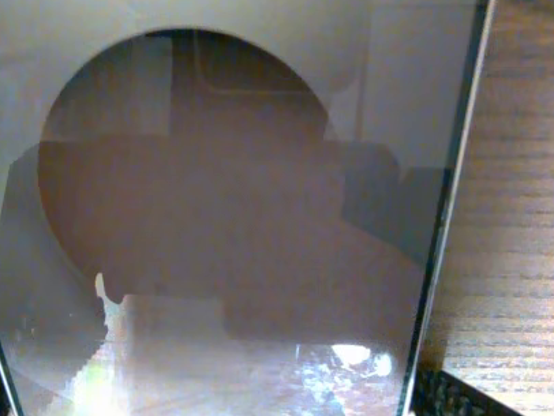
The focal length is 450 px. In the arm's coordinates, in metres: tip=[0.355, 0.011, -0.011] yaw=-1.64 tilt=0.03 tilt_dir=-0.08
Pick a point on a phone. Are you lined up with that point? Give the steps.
Phone: at (194, 142)
Spot straight below the gripper: (213, 393)
Offset right in the picture ≈ -0.003 m
Offset up in the picture ≈ 0.056 m
Picture right, in the arm's axes = (cos(yaw), sin(yaw)) = (cos(-1.64), sin(-1.64)) = (-0.069, -0.998)
Picture up, in the arm's axes = (-sin(yaw), cos(yaw)) = (0.998, -0.069)
Move = offset right · picture right + offset up · picture up = -0.003 · (-0.069, -0.998) + 0.056 · (0.998, -0.069) = (0.056, -0.001) m
Target = tip + move = (0.355, 0.011) + (0.056, -0.001) = (0.411, 0.010) m
Length of the move = √(0.056² + (-0.001)²) = 0.056 m
Lined up (within 0.02 m)? 0.056 ≥ 0.02, so no
